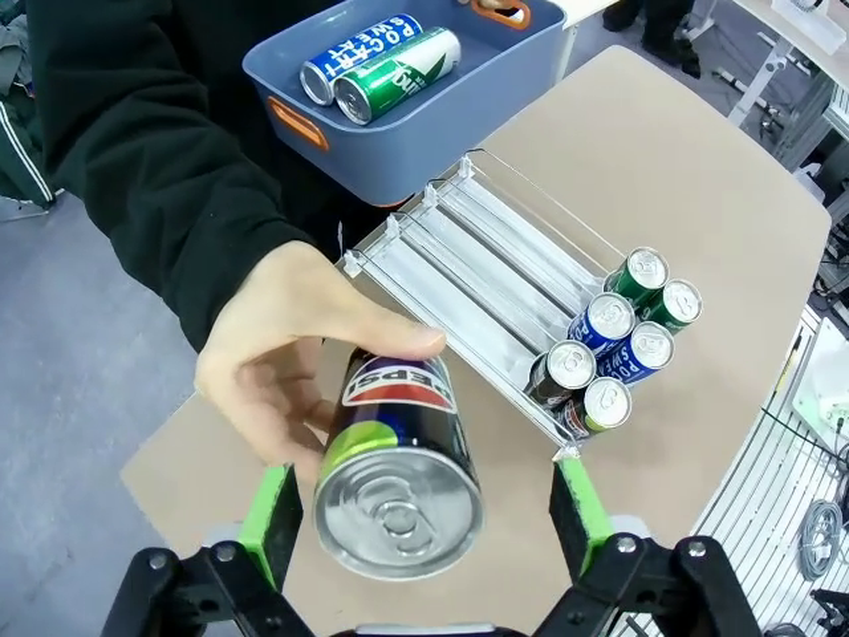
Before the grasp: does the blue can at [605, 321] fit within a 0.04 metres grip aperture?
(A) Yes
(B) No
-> (B) No
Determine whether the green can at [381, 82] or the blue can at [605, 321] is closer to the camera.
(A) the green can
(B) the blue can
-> (A) the green can
